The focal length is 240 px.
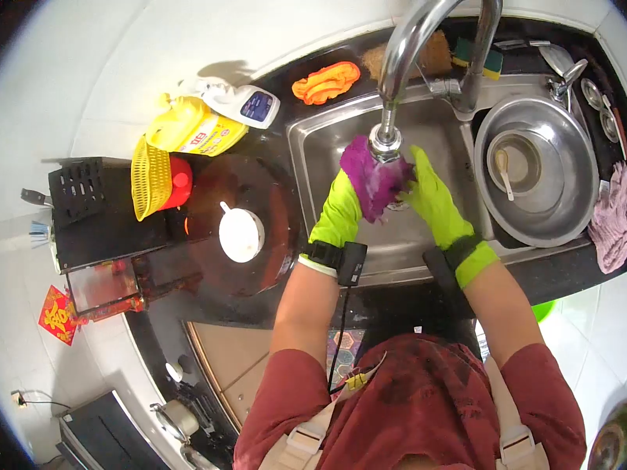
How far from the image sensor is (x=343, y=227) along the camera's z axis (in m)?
0.392

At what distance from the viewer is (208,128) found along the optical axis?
454 millimetres

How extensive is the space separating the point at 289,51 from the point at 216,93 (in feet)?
0.554

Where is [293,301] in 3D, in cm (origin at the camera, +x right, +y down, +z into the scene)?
(-3.1, 10.1, 35.3)

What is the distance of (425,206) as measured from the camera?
38.6 cm

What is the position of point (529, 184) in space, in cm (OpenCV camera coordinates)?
(51.3, -12.6, 39.5)

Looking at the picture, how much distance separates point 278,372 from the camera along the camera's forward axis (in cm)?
27.2

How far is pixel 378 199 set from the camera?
400 mm

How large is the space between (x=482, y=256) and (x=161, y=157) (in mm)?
734

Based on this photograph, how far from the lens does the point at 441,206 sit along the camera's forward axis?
0.350m

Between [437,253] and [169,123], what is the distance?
22.49 inches

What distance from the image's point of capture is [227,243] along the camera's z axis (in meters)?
0.489

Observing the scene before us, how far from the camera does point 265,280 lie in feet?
1.826

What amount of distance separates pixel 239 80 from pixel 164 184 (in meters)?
0.315

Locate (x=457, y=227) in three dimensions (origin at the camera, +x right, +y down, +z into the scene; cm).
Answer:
(23.2, -1.4, 34.0)

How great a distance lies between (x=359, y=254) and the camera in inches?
14.31
